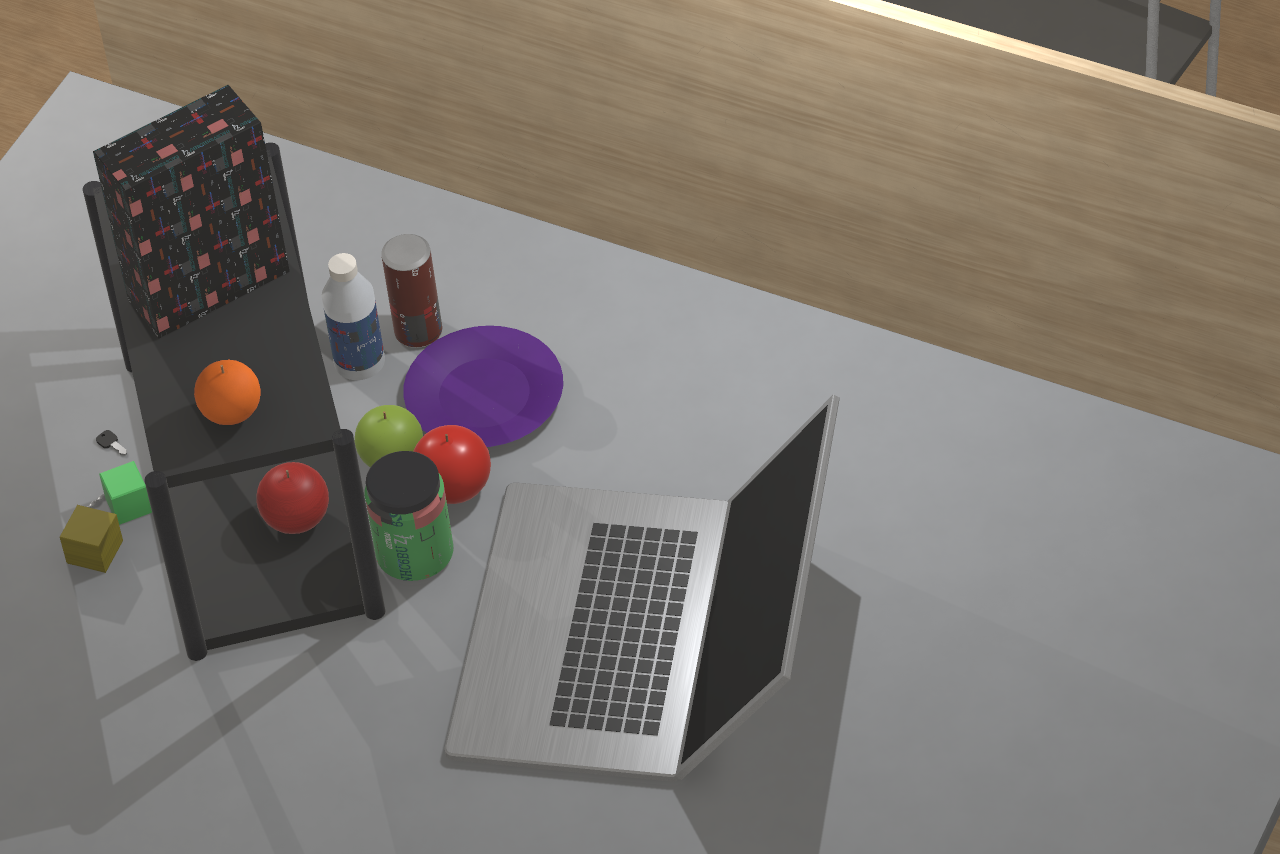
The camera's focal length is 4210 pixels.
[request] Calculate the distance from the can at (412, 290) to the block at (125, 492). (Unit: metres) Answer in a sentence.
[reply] I'd say 0.38 m.
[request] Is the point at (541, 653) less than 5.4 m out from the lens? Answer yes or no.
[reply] yes
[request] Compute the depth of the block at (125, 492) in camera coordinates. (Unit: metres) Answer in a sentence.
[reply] It's 4.43 m away.
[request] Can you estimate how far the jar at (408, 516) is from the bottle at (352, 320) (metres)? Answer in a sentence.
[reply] They're about 0.29 m apart.
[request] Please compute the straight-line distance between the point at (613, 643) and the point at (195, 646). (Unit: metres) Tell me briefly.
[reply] Around 0.43 m.
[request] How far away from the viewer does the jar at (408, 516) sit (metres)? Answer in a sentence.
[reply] It's about 4.31 m away.
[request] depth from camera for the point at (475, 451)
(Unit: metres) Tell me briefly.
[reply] Somewhere near 4.41 m.
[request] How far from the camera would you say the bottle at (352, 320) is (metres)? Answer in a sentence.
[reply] I'd say 4.50 m.
